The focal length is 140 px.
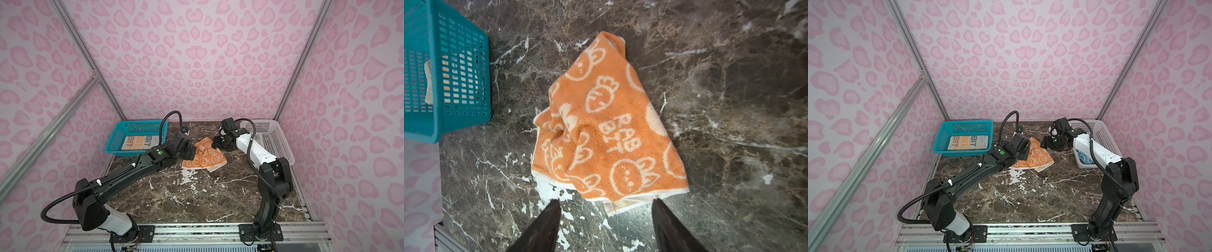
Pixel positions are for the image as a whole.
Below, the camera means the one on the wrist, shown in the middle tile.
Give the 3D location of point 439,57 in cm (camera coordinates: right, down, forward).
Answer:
(-28.3, -11.0, 24.1)

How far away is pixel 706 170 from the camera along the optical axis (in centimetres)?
18.2

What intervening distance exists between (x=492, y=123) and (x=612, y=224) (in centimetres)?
35.6

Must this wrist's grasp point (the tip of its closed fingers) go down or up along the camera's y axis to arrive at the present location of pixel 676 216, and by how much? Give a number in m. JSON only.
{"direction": "down", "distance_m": 0.069}

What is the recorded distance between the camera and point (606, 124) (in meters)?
0.194

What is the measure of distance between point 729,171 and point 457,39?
49.0cm

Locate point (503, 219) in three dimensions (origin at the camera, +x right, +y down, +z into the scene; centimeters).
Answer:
(-26.0, 22.3, 36.0)

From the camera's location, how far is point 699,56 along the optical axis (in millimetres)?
177

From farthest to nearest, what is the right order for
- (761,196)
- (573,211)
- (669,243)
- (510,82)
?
(510,82), (573,211), (761,196), (669,243)

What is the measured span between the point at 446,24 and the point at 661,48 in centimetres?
37.2

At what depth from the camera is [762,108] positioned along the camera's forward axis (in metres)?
0.157

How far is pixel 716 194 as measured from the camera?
0.179 meters

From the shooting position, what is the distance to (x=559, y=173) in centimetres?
25.3

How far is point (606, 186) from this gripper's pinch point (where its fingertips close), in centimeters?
11.2

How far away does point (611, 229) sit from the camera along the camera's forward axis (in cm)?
24.1

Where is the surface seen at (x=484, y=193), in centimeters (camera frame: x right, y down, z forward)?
(-33.1, 17.1, 38.7)

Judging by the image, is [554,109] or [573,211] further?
[573,211]

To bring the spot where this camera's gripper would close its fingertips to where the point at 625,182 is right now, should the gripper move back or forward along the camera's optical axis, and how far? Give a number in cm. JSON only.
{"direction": "forward", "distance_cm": 10.2}

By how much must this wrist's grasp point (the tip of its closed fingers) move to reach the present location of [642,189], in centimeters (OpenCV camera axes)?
(5.2, 3.0, 10.0)

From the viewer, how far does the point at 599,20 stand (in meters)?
0.227

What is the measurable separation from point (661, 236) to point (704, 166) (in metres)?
0.146

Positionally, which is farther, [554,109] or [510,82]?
[510,82]

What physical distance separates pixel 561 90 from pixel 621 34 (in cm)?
12.0

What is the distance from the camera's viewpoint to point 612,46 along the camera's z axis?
19.4 cm

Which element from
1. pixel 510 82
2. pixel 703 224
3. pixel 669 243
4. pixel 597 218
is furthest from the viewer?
pixel 510 82

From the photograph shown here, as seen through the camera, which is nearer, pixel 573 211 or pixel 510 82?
pixel 573 211

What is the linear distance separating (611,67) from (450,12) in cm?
32.2
